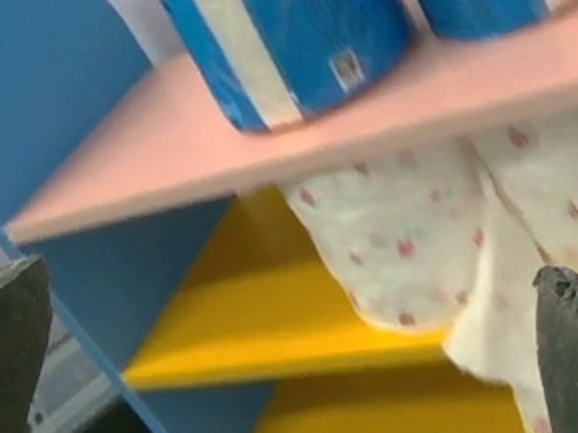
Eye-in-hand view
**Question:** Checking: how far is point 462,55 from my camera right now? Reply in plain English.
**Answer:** Point 462,55 appears at a camera distance of 40.8 cm.

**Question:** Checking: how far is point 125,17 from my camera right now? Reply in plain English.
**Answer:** Point 125,17 appears at a camera distance of 68.2 cm.

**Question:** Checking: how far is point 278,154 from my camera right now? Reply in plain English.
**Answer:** Point 278,154 appears at a camera distance of 42.8 cm.

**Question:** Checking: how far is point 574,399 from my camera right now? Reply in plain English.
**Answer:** Point 574,399 appears at a camera distance of 12.3 cm.

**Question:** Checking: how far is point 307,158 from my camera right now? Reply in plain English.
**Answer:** Point 307,158 appears at a camera distance of 41.6 cm.

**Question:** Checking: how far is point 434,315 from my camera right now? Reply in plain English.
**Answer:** Point 434,315 appears at a camera distance of 46.5 cm.

